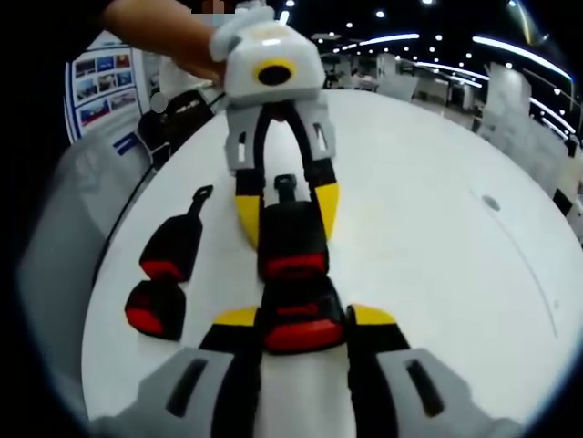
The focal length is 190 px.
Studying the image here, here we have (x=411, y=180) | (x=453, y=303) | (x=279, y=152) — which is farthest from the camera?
(x=279, y=152)

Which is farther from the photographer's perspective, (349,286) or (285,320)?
(349,286)

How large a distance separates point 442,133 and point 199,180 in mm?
690

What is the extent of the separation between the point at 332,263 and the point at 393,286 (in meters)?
0.06

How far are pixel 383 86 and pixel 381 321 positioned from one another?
67.27 inches

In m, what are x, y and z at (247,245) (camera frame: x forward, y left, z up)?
(0.174, 0.048, -0.021)

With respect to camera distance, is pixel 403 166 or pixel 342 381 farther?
pixel 403 166

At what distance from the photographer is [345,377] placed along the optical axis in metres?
0.09

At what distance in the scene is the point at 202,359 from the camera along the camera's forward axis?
1.98 inches

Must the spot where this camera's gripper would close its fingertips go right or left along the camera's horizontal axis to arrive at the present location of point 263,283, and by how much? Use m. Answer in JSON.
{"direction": "left", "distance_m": 0.031}

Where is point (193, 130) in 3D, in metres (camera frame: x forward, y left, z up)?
(0.905, 0.615, 0.545)

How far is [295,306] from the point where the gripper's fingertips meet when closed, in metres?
0.03

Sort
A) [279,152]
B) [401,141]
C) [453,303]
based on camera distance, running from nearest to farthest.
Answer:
[453,303]
[279,152]
[401,141]

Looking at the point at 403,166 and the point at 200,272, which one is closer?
the point at 200,272

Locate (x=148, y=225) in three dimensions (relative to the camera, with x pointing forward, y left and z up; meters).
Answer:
(0.209, 0.210, -0.004)

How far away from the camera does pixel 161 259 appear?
12.7cm

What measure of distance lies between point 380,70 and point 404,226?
6.45m

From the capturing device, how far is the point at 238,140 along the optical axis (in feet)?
0.47

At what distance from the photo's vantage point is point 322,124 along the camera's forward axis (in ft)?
0.48

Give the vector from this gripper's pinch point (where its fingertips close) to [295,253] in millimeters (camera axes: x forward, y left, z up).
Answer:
(1, 6, 42)

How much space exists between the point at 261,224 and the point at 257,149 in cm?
6.4

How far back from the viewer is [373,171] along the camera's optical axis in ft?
0.85

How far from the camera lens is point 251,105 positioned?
5.21 inches

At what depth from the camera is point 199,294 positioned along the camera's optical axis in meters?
0.14

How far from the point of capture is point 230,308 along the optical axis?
12.8cm

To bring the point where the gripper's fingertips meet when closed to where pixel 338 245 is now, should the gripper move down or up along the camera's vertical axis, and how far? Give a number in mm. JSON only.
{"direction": "up", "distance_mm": 43}

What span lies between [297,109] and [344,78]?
19.382 feet
